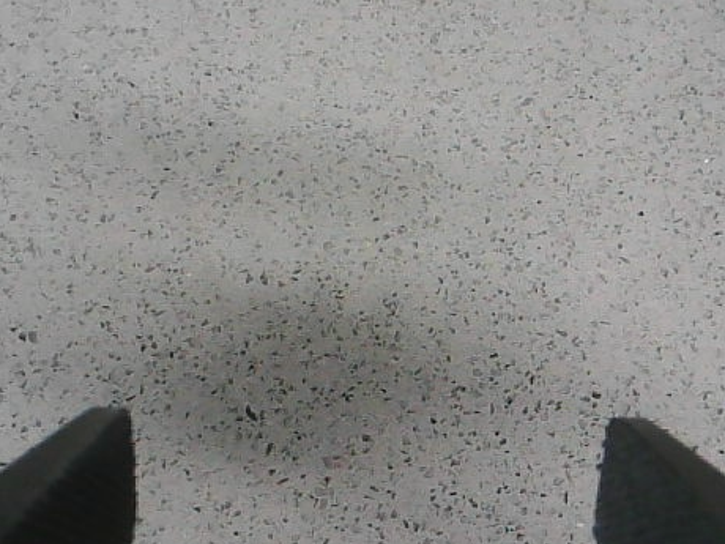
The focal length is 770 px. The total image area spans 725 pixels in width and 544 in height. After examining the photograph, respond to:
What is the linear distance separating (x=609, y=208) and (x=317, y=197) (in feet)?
0.367

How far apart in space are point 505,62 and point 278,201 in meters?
0.113

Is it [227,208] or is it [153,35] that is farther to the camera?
[153,35]

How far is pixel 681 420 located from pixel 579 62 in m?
0.152

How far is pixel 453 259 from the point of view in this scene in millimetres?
288

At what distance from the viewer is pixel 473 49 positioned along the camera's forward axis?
328mm

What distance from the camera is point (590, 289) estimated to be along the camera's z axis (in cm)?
28.4

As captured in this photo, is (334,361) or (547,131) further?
(547,131)

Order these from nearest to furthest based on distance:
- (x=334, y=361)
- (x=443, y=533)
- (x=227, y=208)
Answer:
(x=443, y=533) < (x=334, y=361) < (x=227, y=208)

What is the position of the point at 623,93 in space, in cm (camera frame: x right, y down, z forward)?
(10.7, -7.3, 31.9)

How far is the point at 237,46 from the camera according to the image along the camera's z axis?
32.7cm

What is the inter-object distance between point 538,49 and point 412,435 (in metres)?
0.173

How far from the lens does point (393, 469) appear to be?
0.841ft

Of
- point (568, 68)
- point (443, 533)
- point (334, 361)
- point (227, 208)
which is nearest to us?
point (443, 533)

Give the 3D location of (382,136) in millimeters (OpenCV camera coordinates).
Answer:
(8, -54, 310)

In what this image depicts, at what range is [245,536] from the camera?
249mm

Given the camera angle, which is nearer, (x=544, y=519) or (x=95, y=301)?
(x=544, y=519)

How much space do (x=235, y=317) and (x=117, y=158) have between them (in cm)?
8.3

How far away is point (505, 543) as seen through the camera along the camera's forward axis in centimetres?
24.8

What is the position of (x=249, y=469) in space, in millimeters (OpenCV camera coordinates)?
(-37, 65, 257)

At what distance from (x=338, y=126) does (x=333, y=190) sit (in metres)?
0.029

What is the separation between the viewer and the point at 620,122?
313mm

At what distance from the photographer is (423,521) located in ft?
0.820
